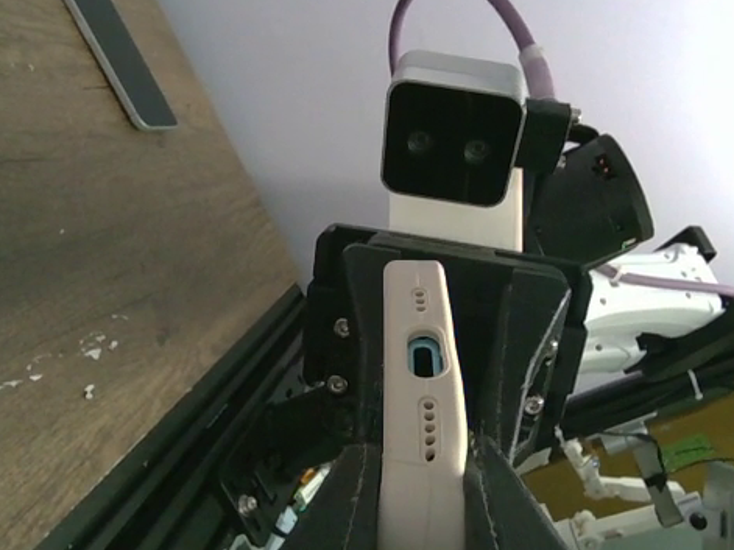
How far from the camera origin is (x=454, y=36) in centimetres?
72.2

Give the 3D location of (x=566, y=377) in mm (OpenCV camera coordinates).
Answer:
(78, 40, 233)

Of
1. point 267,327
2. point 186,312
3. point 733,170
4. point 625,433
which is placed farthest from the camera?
point 625,433

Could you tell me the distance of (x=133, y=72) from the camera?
22.83 inches

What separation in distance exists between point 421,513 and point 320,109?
0.733m

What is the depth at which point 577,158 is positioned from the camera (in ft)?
0.922

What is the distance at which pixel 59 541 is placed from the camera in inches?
13.17

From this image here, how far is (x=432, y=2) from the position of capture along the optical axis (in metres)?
0.717

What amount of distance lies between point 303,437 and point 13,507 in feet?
0.755

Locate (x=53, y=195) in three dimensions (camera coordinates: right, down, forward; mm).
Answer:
(-213, -55, 430)

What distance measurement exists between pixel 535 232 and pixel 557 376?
0.256ft

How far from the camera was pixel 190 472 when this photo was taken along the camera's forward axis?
0.442 m

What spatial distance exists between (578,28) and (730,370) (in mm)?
473

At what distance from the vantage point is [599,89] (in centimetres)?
70.6

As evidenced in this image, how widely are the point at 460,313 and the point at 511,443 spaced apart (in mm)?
47

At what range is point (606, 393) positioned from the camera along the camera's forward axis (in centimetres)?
78.8

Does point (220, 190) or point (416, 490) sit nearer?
point (416, 490)

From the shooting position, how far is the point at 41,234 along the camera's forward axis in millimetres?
405

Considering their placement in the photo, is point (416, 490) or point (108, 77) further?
point (108, 77)

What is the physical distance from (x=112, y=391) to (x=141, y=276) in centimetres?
10.6

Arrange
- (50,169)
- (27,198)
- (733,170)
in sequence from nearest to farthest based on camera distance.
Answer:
(27,198) < (50,169) < (733,170)

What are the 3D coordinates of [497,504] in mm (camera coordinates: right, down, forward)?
(15, 26, 69)

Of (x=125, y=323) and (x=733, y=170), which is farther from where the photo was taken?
(x=733, y=170)
